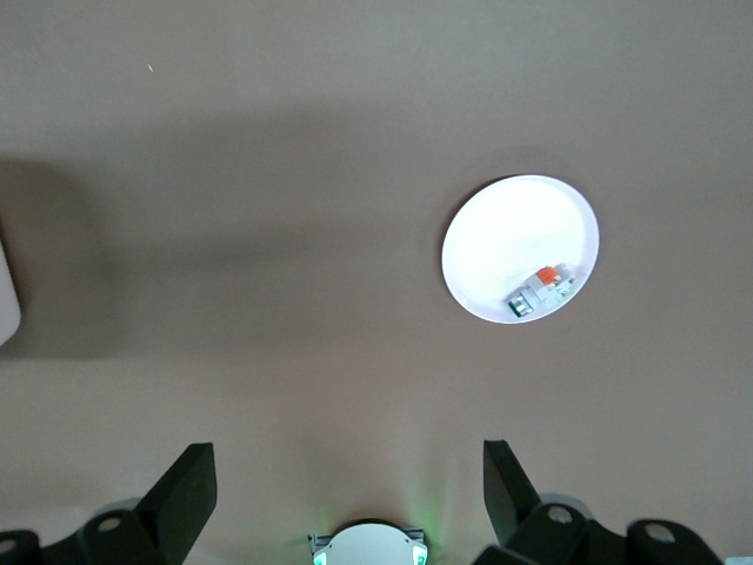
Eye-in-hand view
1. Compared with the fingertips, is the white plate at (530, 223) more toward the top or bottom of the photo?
top
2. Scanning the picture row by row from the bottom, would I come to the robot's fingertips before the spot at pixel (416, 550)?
no
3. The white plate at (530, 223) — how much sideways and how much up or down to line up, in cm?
right by 19.2 cm; up by 8.8 cm
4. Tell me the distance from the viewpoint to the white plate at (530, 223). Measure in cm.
53.4 cm
